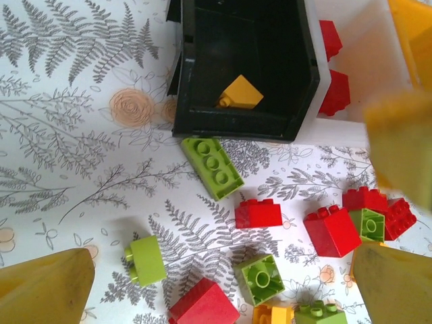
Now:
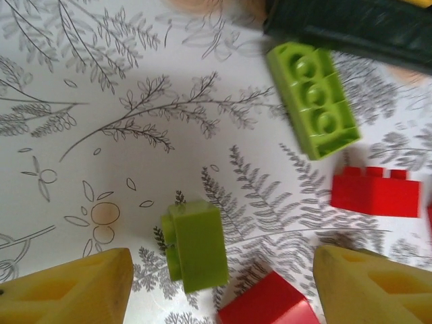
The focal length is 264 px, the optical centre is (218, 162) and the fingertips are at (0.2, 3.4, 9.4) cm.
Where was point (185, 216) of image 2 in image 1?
[136, 241]
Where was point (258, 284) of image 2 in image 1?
[194, 287]
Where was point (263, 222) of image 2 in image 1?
[192, 245]
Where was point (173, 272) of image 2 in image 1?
[134, 281]
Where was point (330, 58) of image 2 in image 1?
[219, 140]
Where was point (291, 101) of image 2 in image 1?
[197, 168]
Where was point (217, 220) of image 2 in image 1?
[155, 243]
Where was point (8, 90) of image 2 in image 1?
[27, 185]
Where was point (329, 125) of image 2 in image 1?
[224, 179]
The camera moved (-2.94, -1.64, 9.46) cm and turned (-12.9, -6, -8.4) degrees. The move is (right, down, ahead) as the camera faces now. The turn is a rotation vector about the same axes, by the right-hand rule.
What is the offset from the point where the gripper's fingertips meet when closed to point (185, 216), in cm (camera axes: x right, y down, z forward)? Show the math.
Match in image 1: (136, 241)
Lens distortion: small
With the camera's turn undone = (136, 241) rotated by (12.9, 6, 8.4) degrees = (162, 168)
Shift in y = 168 - 216 = -48 px
Pixels from centre = 168 - 162 = 6 px
Depth = (focal length * move down - pixels from centre * move ahead) / shift = (264 * (-1.64) - 6 * 9.46) / (-48) = (-432.96 - 56.76) / (-48) = -489.72 / (-48) = 10.2 cm
Right of the camera = (x - centre x) * depth / focal length = (185 - 218) * 10.2 / 264 = -1.3 cm
Down from the camera = (y - centre y) * depth / focal length = (216 - 162) * 10.2 / 264 = 2.1 cm
From the fingertips = (right, down, depth) - fingertips = (-1.3, 2.1, 10.2) - (0.2, 3.4, 9.4) = (-1.5, -1.3, 0.8) cm
Between the fingers? maybe
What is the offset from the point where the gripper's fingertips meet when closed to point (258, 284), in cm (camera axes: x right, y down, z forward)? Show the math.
Match in image 1: (194, 287)
Lens distortion: small
With the camera's turn undone = (194, 287) rotated by (12.9, 6, 8.4) degrees = (210, 217)
Shift in y = 217 - 284 = -67 px
Pixels from centre = 217 - 162 = 55 px
Depth = (focal length * move down - pixels from centre * move ahead) / shift = (264 * (-1.64) - 55 * 9.46) / (-67) = (-432.96 - 520.3) / (-67) = -953.26 / (-67) = 14.2 cm
Right of the camera = (x - centre x) * depth / focal length = (258 - 218) * 14.2 / 264 = 2.2 cm
Down from the camera = (y - centre y) * depth / focal length = (284 - 162) * 14.2 / 264 = 6.6 cm
From the fingertips = (right, down, depth) - fingertips = (2.2, 6.6, 14.2) - (0.2, 3.4, 9.4) = (2.0, 3.2, 4.8) cm
Between the fingers? no
